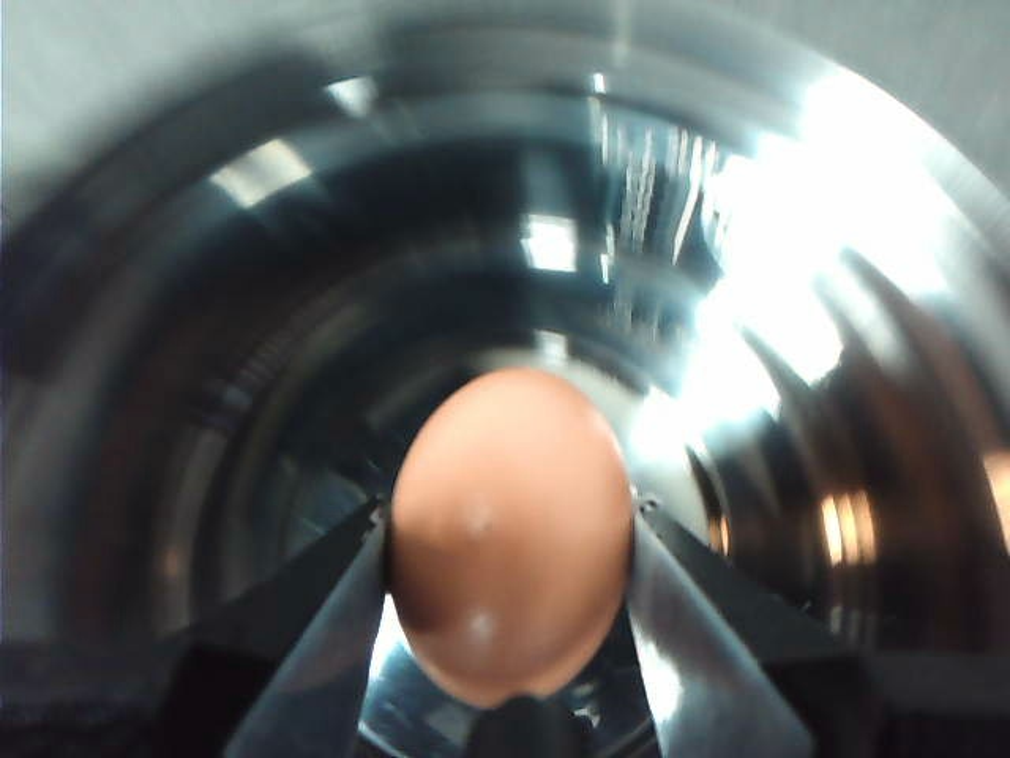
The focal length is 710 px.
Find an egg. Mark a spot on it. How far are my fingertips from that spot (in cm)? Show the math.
Where the fingertips would meet: at (517, 514), depth ≈ 13.4 cm
Egg: at (510, 536), depth ≈ 10.4 cm
Forward = object depth - fingertip depth = 10.4 - 13.4 = -3.0 cm
Right of the fingertips ≈ -0.1 cm
Down from the fingertips ≈ -0.3 cm
Distance = √(forward² + right² + down²) = √((-3.0)² + (-0.1)² + (-0.3)²) = 3.0 cm
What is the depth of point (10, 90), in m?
0.325
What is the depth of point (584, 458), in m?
0.113
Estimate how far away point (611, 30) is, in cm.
16.0
